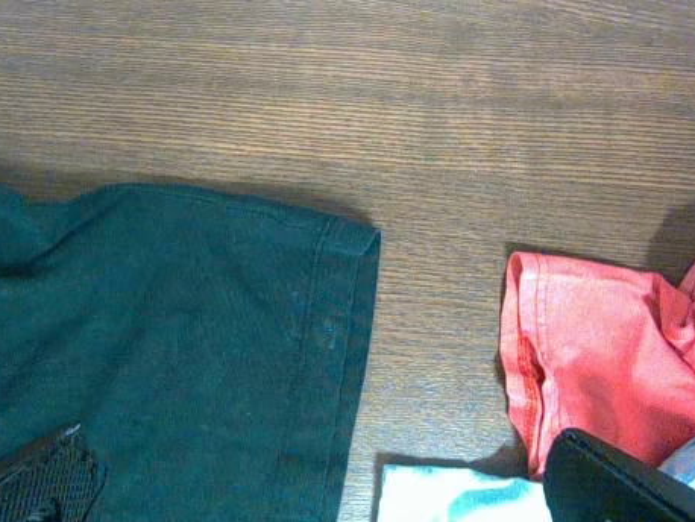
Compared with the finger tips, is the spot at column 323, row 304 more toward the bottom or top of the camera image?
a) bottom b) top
b)
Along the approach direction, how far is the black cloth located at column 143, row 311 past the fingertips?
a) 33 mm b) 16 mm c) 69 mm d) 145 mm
d)
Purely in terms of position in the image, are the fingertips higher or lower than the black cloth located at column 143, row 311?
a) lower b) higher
a)
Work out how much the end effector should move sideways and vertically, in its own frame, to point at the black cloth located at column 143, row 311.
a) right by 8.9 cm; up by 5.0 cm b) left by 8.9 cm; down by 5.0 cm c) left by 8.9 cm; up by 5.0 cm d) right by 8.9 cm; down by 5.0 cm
b)
